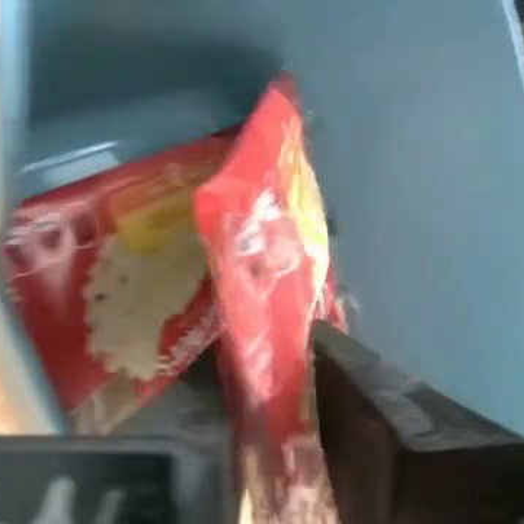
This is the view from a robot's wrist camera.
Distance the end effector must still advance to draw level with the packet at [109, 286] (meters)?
Approximately 0.027 m.
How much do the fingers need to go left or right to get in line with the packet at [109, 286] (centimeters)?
4.7 cm left, approximately.
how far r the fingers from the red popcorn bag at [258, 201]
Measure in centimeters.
Something like 3.9 cm.
